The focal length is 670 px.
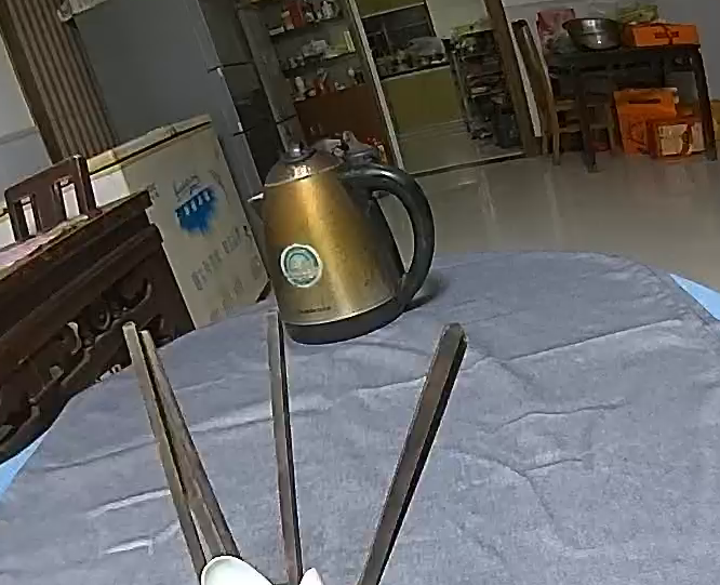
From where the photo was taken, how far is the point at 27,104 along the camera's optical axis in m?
2.570

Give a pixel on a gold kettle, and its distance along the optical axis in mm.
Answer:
(340, 252), 755 mm

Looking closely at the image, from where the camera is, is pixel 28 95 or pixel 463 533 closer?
pixel 463 533

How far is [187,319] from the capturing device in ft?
4.301

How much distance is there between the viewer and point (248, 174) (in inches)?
124.39

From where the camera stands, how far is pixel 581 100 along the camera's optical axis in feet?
13.693

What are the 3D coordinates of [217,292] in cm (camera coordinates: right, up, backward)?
(-53.2, 1.0, -248.7)

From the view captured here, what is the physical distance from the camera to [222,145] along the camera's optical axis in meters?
3.126

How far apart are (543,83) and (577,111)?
1.200 ft

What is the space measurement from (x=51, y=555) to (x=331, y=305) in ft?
1.344

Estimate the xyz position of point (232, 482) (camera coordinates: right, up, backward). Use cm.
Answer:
(-11.0, -16.2, -54.8)

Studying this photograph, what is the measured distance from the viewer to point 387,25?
193.26 inches

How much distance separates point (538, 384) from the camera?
0.570m

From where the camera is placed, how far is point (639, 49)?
3686 millimetres

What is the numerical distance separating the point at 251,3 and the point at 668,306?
4.367 meters

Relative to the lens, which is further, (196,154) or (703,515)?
(196,154)

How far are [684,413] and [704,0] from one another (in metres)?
4.908
